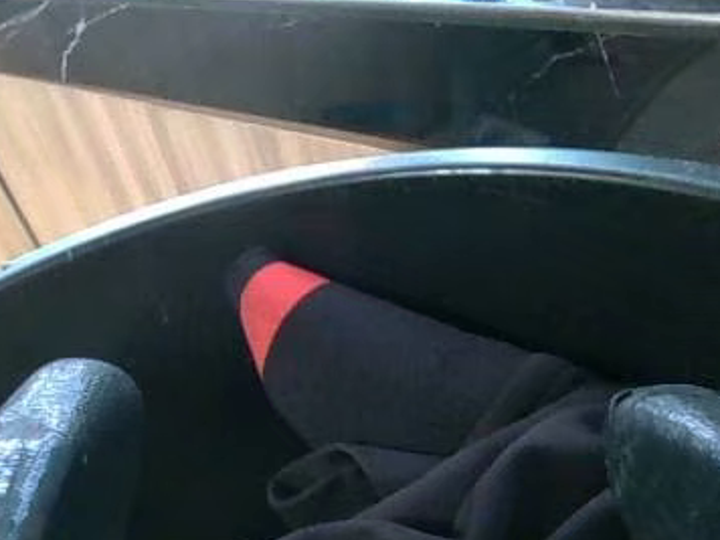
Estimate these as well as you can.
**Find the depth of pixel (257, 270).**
21.2 cm

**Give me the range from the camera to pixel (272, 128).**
71.0 cm

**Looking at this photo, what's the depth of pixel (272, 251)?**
21.3 cm

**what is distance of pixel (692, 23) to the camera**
40.2 cm

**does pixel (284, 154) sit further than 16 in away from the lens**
yes

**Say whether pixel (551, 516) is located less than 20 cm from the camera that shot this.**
yes

